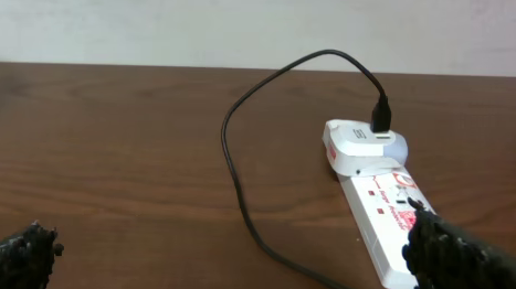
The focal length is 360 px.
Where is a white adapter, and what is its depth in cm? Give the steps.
Pixel: (367, 156)
Endpoints: (352, 214), (416, 186)
Span in the image = √((416 − 352)² + (214 − 186)²) = 70 px
Real span ≈ 6.1 cm
Depth = focal length × real span ÷ span in the image = 360 × 6.1 ÷ 70 = 31.4 cm
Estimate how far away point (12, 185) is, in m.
0.354
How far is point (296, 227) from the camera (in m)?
0.313
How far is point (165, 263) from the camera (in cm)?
28.1
